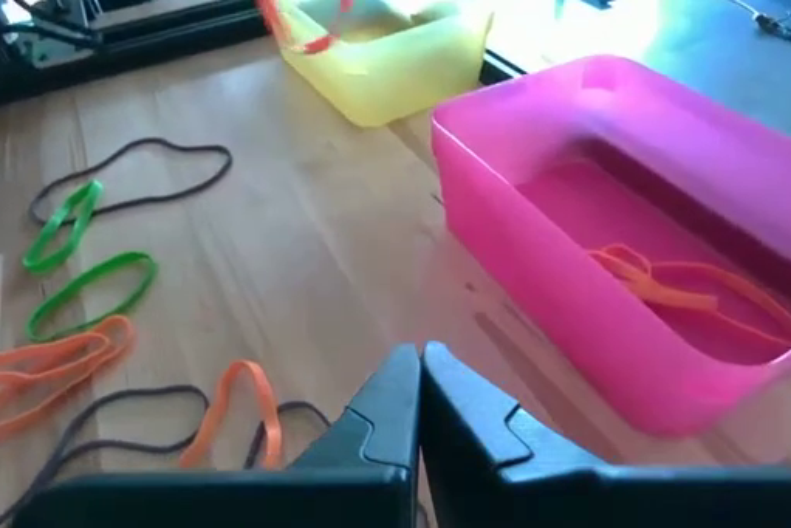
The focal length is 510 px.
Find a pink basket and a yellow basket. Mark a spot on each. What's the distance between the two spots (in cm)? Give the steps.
Pink basket: at (593, 160), depth ~ 31.7 cm
Yellow basket: at (401, 62), depth ~ 34.0 cm
Difference in the image plane ~ 14.0 cm
Depth difference = 34.0 - 31.7 = 2.3 cm
Distance = sqrt(difference in the image plane**2 + depth difference**2) = sqrt(14.0**2 + 2.3**2) = 14.2 cm
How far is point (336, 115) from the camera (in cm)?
38.8
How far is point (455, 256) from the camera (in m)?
0.277
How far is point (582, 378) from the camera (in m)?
0.222
